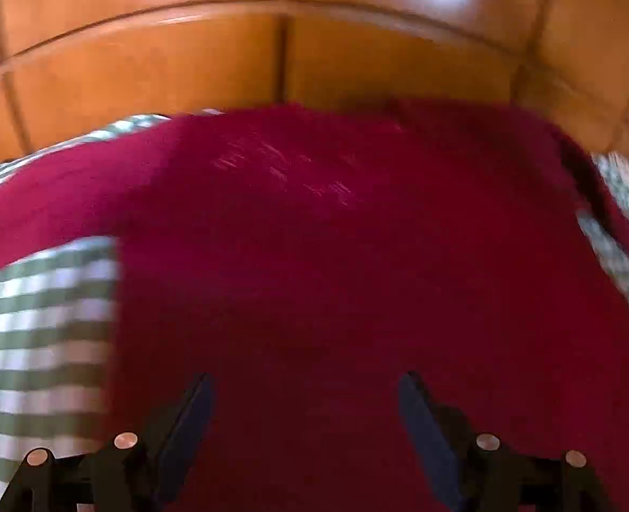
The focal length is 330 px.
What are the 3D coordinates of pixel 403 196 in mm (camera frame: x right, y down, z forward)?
(72, -49, 262)

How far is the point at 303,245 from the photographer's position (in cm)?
21.4

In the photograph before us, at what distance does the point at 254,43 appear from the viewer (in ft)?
1.257

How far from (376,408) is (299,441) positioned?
41 mm

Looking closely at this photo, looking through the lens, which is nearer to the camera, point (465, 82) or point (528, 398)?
point (528, 398)

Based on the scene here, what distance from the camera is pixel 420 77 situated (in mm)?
455

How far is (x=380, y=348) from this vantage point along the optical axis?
16.9cm

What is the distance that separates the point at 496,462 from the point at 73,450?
0.574 ft

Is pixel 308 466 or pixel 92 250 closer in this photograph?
pixel 308 466

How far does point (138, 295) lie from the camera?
17.5cm

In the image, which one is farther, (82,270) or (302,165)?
(302,165)

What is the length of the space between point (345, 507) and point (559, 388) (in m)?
0.157

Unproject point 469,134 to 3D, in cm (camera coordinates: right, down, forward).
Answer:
(18.4, -15.0, 35.0)

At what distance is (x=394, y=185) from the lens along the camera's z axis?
0.890ft

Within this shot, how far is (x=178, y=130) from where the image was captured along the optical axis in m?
0.291

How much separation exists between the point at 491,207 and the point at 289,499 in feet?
0.916

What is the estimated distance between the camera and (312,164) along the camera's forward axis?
276 millimetres

